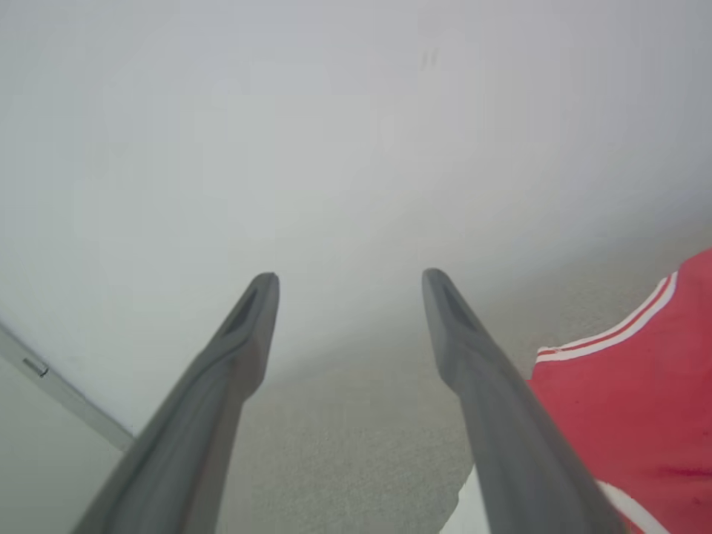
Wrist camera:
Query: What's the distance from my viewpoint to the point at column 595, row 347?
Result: The point at column 595, row 347 sits about 303 millimeters away.
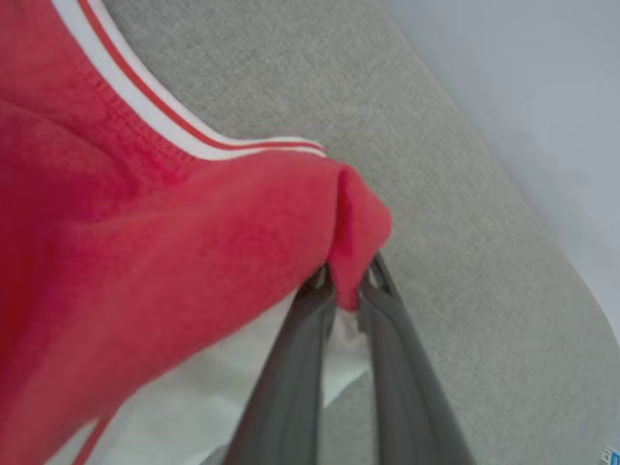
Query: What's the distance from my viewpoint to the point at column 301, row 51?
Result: The point at column 301, row 51 sits about 147 millimeters away.
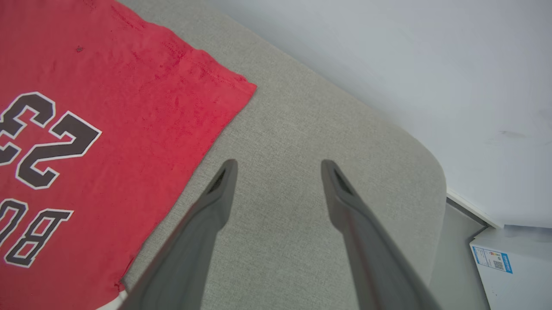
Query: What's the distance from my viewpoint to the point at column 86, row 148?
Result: The point at column 86, row 148 sits about 217 millimeters away.
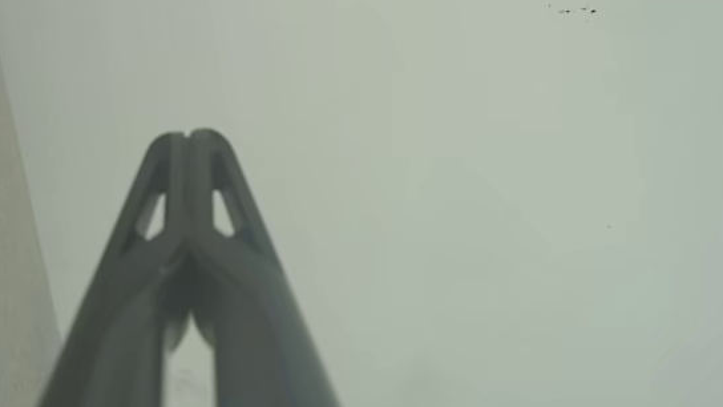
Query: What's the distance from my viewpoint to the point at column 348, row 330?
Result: The point at column 348, row 330 sits about 908 millimeters away.
